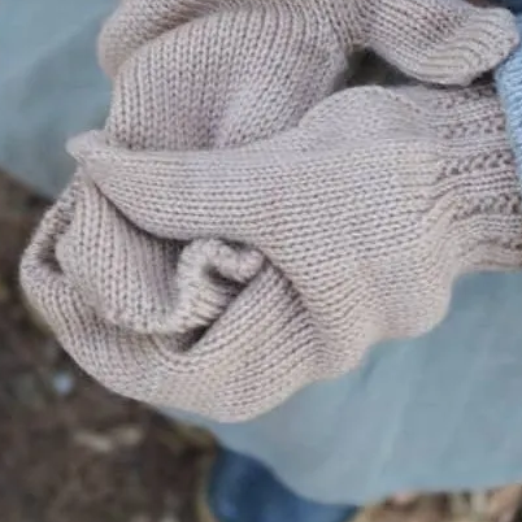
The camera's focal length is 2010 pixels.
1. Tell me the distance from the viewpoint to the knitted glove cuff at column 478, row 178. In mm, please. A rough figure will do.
555 mm
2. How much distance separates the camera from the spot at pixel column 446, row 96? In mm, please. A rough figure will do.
563 mm
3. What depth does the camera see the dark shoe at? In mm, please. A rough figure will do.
911 mm
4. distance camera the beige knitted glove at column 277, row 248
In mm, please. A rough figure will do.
538 mm
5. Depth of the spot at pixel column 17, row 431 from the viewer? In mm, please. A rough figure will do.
956 mm
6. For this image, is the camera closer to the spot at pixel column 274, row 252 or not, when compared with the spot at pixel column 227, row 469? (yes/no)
Yes
